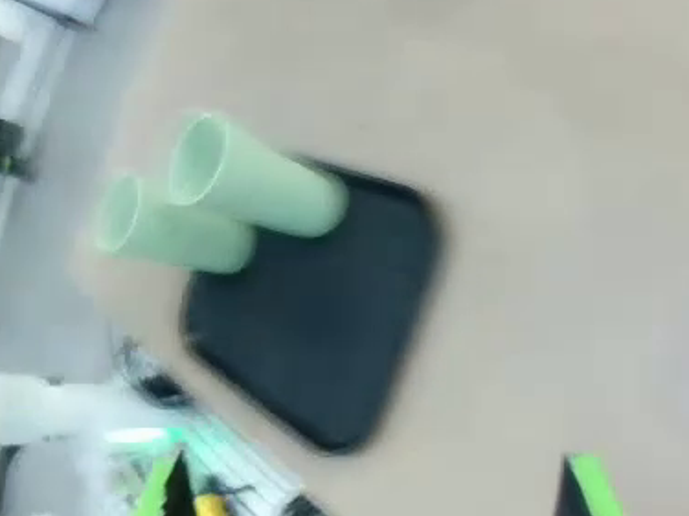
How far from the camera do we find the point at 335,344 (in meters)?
0.63

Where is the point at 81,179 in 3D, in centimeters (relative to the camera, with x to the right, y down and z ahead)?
(-135.1, -41.3, 323.6)

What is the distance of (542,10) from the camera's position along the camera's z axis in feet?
1.83

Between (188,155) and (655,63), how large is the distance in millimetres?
419

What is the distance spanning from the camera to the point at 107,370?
2.65 meters

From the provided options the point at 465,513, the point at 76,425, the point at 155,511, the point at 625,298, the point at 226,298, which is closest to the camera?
the point at 155,511

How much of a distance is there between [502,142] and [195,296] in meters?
0.43

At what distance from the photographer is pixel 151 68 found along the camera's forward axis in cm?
105.2

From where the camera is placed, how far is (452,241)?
0.57 metres

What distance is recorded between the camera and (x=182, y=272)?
2.777 feet

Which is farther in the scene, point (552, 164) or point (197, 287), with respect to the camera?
point (197, 287)

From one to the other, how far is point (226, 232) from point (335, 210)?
137 millimetres

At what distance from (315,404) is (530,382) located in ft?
0.74

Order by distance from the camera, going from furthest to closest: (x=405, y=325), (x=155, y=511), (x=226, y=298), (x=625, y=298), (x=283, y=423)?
(x=226, y=298), (x=283, y=423), (x=405, y=325), (x=625, y=298), (x=155, y=511)

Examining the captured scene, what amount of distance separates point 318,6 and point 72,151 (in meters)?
3.01

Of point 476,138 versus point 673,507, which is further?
point 476,138

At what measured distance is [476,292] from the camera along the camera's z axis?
0.54m

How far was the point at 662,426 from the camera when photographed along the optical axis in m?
0.41

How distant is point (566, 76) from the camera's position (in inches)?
20.79

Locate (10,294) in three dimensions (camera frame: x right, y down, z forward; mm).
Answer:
(-2018, 205, 3673)

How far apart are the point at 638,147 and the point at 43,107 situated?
13.623 ft

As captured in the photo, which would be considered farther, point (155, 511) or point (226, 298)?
point (226, 298)

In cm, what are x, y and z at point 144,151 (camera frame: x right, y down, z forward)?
(-31.1, -16.7, 99.8)
